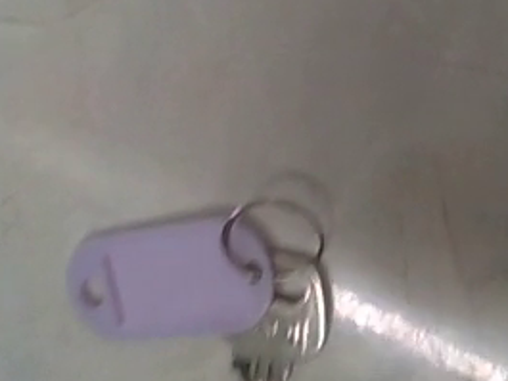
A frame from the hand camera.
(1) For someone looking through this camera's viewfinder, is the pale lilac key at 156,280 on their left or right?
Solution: Left.
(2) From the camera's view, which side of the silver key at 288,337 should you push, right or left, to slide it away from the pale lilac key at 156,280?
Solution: Left.
